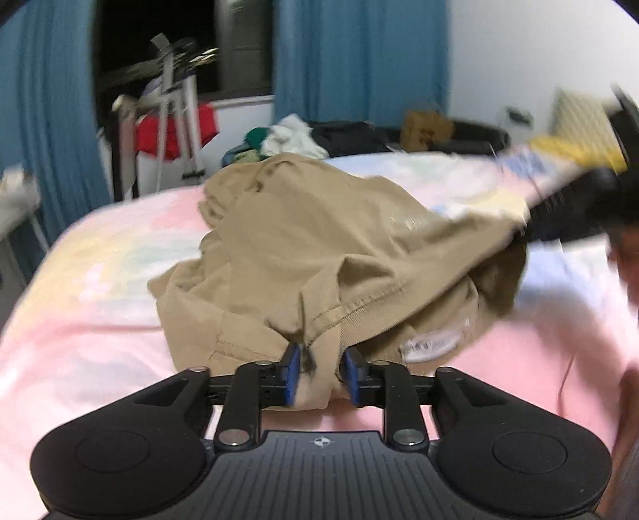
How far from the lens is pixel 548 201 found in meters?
0.20

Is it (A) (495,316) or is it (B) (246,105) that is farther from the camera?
(B) (246,105)

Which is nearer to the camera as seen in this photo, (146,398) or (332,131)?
(146,398)

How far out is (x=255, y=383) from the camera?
8.7 cm

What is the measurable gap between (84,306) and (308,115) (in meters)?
1.66

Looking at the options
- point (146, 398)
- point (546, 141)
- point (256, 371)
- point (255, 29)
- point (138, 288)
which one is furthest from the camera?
point (255, 29)

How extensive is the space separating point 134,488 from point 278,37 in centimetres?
185.6

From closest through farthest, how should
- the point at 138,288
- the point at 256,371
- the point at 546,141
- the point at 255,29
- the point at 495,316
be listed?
the point at 256,371
the point at 495,316
the point at 138,288
the point at 546,141
the point at 255,29

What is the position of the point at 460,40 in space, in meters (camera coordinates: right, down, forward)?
(0.997, -1.684, 1.419)

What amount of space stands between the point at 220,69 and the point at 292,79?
0.47m

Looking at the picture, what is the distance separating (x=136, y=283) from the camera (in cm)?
30.5

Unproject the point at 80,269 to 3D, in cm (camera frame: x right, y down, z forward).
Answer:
(-34.9, -1.3, 32.8)

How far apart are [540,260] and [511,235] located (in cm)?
21.6

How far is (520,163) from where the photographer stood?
924mm

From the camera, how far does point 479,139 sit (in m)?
1.52

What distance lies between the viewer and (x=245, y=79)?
149.6cm

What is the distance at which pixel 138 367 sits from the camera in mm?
205

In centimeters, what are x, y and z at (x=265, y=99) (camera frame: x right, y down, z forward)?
(-32.3, -105.0, 150.5)

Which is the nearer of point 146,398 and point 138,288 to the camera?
point 146,398

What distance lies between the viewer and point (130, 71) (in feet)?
4.63

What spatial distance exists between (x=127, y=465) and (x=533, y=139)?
1.67m

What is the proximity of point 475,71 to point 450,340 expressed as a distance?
7.047 ft

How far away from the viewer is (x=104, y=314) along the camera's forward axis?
255 mm
